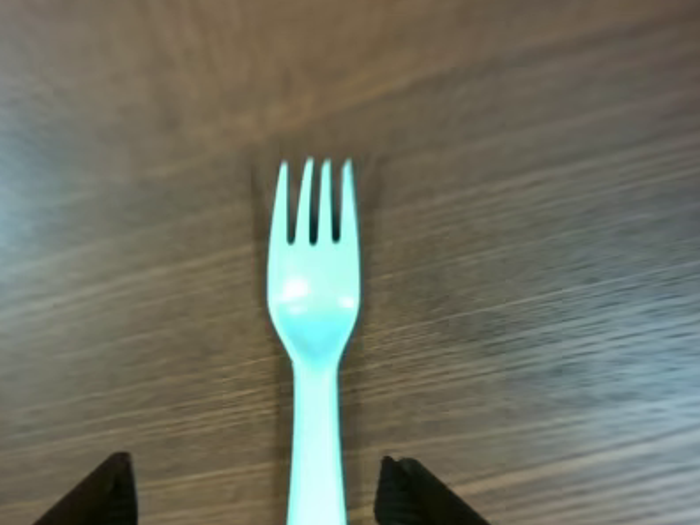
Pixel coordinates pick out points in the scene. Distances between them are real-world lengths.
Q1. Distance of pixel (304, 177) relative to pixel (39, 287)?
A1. roughly 8.5 centimeters

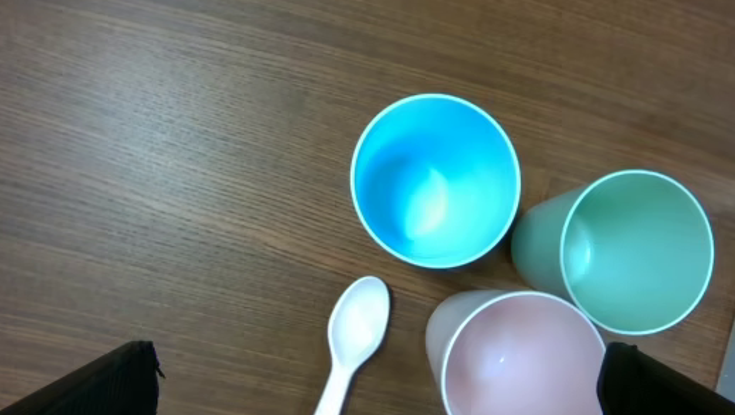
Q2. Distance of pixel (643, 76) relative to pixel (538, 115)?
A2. roughly 8.2 centimeters

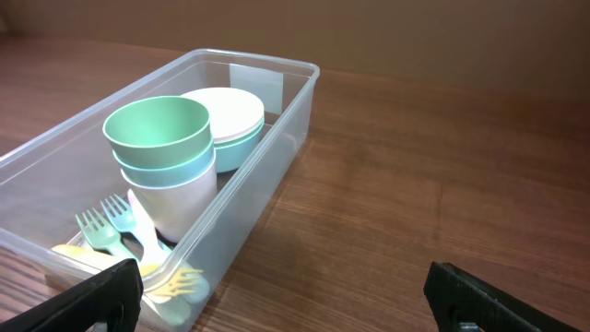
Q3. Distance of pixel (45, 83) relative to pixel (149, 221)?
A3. roughly 47.6 centimeters

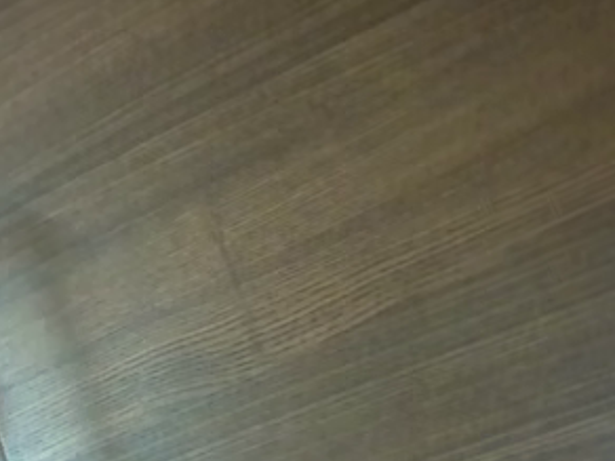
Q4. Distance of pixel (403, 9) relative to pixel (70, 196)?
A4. roughly 21.4 centimeters

